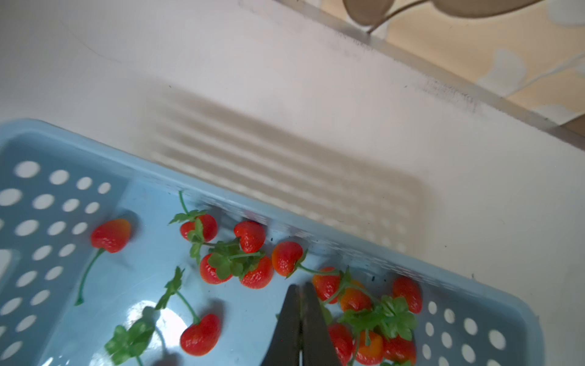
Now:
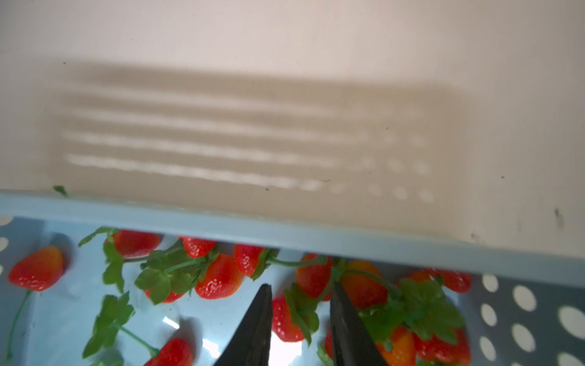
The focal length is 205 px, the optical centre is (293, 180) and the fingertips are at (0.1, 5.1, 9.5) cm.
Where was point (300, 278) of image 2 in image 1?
[316, 283]
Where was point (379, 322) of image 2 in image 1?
[363, 321]
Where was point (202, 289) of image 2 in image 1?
[249, 277]
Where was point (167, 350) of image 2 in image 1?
[207, 321]
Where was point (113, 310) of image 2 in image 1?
[179, 279]
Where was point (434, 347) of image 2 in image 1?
[394, 347]
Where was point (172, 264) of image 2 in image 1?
[232, 254]
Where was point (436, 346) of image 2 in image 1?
[396, 346]
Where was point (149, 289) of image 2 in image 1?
[214, 267]
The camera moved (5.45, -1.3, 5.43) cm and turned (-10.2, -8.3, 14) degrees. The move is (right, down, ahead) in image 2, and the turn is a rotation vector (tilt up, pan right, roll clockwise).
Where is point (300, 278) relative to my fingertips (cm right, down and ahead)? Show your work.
Same point in image 1: (316, 283)
Lens distortion: small
With the camera's turn undone = (316, 283) rotated by (10.2, 8.3, -14) degrees = (363, 232)
Shift in x = 363 − 300 = 63 px
Pixels from centre = 363 − 293 = 70 px
Depth = (focal length × move right − pixels from centre × move ahead) / shift = (205 × 5.45 − 70 × 5.43) / 63 = (1117.25 − 380.1) / 63 = 737.15 / 63 = 11.7 cm
Right of the camera ≈ 0.4 cm
Down from the camera ≈ 5.2 cm
From the fingertips = (right, down, depth) − fingertips = (0.4, 5.2, 11.7) − (0.1, 5.1, 9.5) = (0.3, 0.1, 2.2) cm
Between the fingers? no
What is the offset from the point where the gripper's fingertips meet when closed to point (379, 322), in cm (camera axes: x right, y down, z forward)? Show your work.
Same point in image 1: (363, 321)
Lens distortion: small
With the camera's turn undone = (363, 321) rotated by (10.2, 8.3, -14) degrees = (417, 257)
Shift in y = 257 − 322 = -65 px
Pixels from centre = 257 − 180 = 77 px
Depth = (focal length × move down − pixels from centre × move ahead) / shift = (205 × (-1.3) − 77 × 5.43) / (-65) = (-266.5 − 418.11) / (-65) = -684.61 / (-65) = 10.5 cm
Right of the camera ≈ 4.4 cm
Down from the camera ≈ 6.7 cm
From the fingertips = (right, down, depth) − fingertips = (4.4, 6.7, 10.5) − (0.1, 5.1, 9.5) = (4.3, 1.6, 1.0) cm
Between the fingers? no
